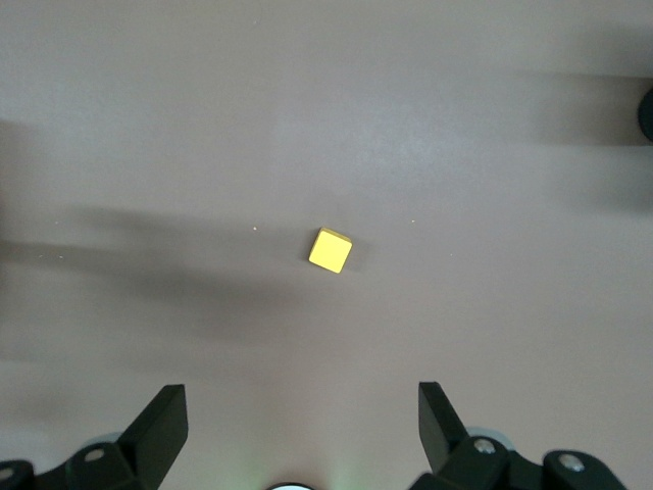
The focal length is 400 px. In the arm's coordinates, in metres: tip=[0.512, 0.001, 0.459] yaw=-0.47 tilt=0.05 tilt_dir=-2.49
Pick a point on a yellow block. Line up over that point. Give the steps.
Yellow block: at (332, 247)
Going straight down, the gripper lands at: (324, 243)
Offset right in the image ≈ 0.011 m
Offset up in the image ≈ -0.006 m
Image right, in the arm's axes = (cos(yaw), sin(yaw)) = (cos(-0.47), sin(-0.47)) = (0.892, -0.453)
Image up, in the arm's axes = (-sin(yaw), cos(yaw)) = (0.453, 0.892)
Move = offset right × image right + offset up × image up = 0.011 × (0.892, -0.453) + (-0.006) × (0.453, 0.892) = (0.007, -0.010) m
Goal = tip + move = (0.512, 0.001) + (0.007, -0.010) = (0.519, -0.009) m
Length of the move = √(0.007² + (-0.010)²) = 0.012 m
Lined up before moving (within 0.02 m)? 0.012 < 0.02, so yes
